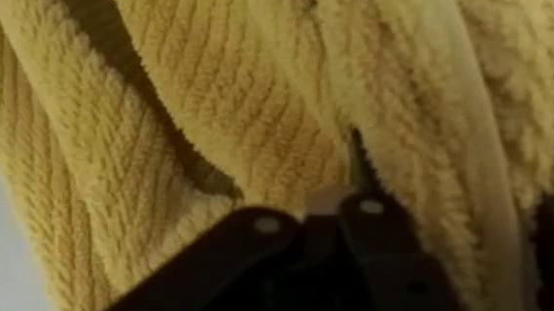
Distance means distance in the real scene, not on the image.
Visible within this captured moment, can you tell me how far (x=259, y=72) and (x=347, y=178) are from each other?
0.031 m

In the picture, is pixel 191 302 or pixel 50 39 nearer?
pixel 191 302

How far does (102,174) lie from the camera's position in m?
0.184

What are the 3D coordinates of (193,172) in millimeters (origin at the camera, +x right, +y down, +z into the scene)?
(-21, 4, 184)

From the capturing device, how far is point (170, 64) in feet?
0.553

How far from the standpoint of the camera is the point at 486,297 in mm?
127

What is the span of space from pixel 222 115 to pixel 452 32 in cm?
5.9

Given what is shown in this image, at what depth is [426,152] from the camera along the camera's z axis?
12.9 cm

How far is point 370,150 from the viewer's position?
0.437ft

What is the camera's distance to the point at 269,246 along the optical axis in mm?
116

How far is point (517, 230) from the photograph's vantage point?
133 millimetres

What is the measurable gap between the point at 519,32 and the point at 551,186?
33 mm

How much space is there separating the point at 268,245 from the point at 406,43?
0.045 meters

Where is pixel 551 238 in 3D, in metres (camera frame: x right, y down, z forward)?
(0.046, 0.014, 0.120)

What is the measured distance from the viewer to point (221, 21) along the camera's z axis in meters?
0.162

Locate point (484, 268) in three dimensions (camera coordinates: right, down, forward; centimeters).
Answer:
(3.6, 2.0, 12.7)

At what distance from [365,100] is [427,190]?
0.066 ft

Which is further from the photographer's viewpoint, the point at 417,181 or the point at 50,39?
the point at 50,39

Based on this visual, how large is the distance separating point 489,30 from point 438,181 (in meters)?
0.030

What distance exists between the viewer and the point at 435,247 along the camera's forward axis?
0.420ft
